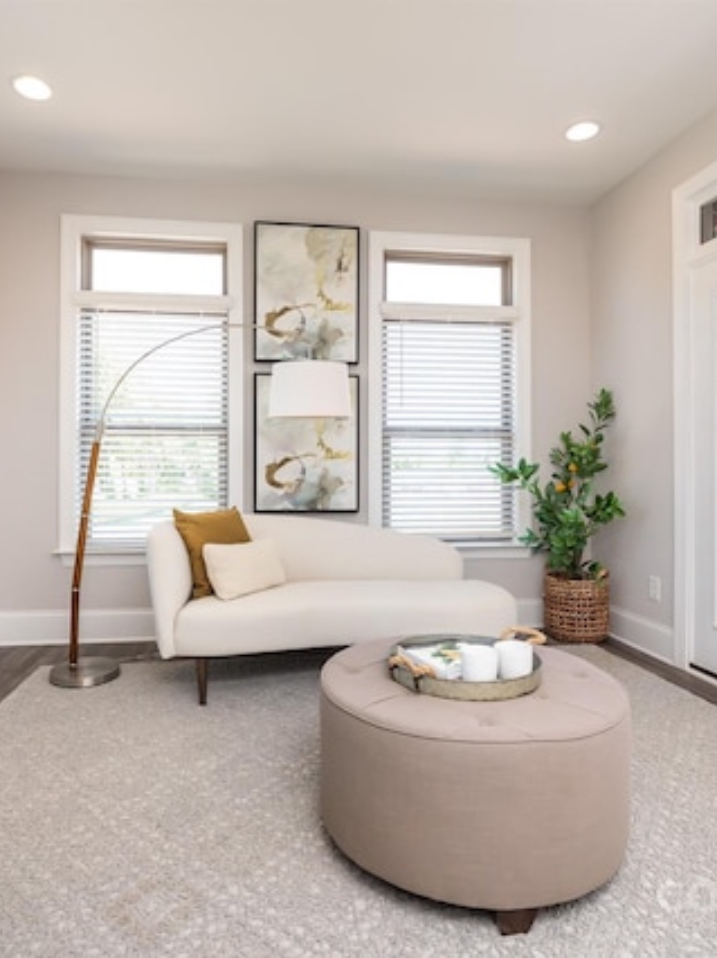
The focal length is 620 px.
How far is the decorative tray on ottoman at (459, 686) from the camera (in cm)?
157.7
